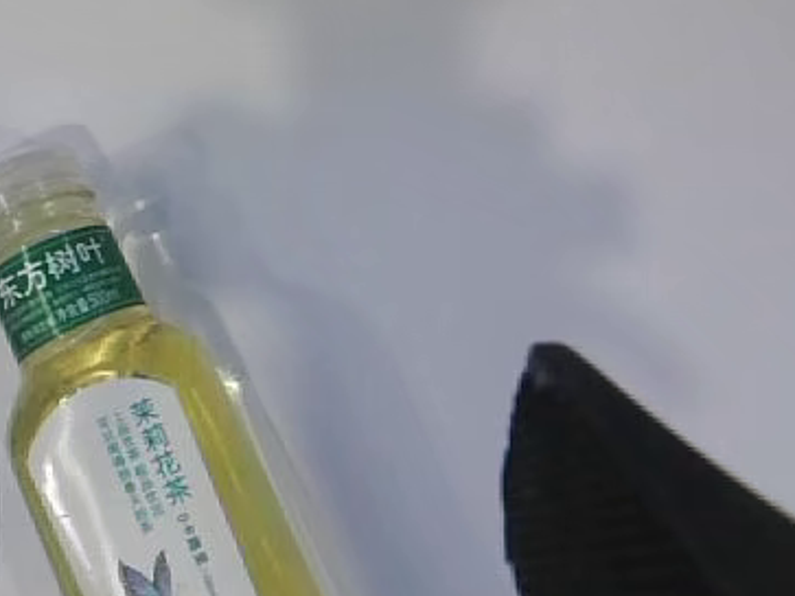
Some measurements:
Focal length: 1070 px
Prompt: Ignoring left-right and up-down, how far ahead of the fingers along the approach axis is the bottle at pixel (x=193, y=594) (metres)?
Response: 0.100 metres

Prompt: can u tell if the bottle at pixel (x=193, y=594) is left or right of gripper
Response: left

